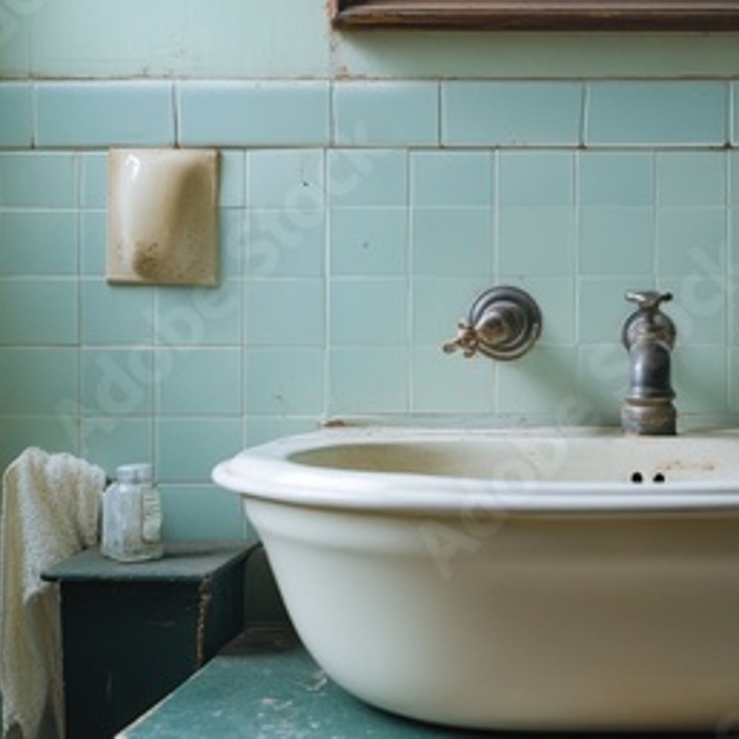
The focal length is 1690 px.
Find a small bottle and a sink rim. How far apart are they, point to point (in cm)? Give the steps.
Small bottle: pixel (133, 514), depth ≈ 138.3 cm
Sink rim: pixel (625, 494), depth ≈ 110.5 cm
Gap across the image ≈ 40.6 cm
Depth gap = 138.3 − 110.5 = 27.8 cm
Straight-line distance = √(gap across the image² + depth gap²) = √(40.6² + 27.8²) = 49.2 cm
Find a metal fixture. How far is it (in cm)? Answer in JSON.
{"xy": [648, 368], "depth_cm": 138.6}
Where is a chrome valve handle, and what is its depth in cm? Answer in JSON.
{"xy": [499, 325], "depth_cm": 142.2}
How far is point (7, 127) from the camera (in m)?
1.478
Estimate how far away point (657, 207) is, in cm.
147.2
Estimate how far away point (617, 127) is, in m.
1.471
